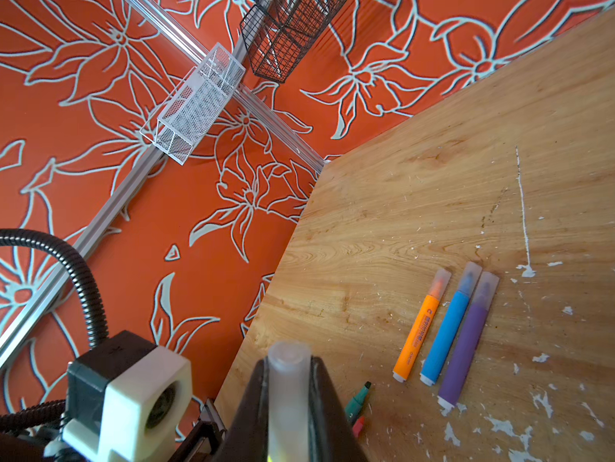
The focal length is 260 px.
From the lens, point <300, 214> is about 86.1 centimeters away.
The estimated distance from point <2, 312> to point <379, 261> is 71.3 centimeters.
For point <504, 33> versus point <110, 153>, the deeper object is point <110, 153>.
The z-distance from the camera to point <315, 70> is 63.4 centimeters.
